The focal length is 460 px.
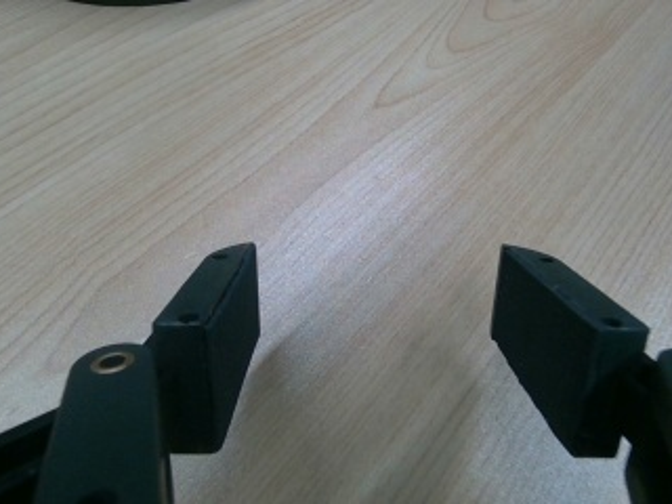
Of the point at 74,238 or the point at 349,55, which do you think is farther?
the point at 349,55

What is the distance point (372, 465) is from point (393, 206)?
0.239ft

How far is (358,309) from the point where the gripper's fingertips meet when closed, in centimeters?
1.1

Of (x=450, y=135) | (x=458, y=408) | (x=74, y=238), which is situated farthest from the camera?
(x=450, y=135)

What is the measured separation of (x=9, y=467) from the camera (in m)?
0.058

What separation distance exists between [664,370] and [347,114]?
12.4 centimetres

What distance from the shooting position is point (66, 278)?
122mm

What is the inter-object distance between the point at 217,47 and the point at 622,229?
0.158m

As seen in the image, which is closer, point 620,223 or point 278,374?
point 278,374

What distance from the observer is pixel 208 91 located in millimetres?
164

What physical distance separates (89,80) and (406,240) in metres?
0.129

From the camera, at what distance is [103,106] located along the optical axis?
0.158 metres

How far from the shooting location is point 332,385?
0.360 feet

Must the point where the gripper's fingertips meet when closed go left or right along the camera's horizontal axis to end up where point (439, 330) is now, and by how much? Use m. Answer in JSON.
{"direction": "right", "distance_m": 0.018}

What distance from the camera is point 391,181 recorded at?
0.474 ft

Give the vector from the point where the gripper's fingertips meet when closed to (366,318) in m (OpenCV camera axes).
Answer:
(-0.001, 0.010, 0.006)

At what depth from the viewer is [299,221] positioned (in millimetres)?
135

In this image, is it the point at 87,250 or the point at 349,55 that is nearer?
the point at 87,250

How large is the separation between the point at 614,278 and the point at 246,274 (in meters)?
0.104

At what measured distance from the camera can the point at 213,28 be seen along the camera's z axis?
18.4 centimetres

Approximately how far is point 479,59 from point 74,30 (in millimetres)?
162

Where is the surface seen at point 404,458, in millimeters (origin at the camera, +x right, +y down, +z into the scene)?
(15, 46, 102)

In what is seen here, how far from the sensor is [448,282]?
0.126 metres

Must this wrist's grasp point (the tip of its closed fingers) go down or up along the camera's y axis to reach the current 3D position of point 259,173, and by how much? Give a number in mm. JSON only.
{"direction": "up", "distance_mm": 32}

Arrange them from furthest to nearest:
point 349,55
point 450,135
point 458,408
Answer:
point 349,55
point 450,135
point 458,408

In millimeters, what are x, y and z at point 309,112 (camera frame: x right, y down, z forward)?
(-9, -49, 160)

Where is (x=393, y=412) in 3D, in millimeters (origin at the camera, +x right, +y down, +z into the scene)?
(14, 38, 107)
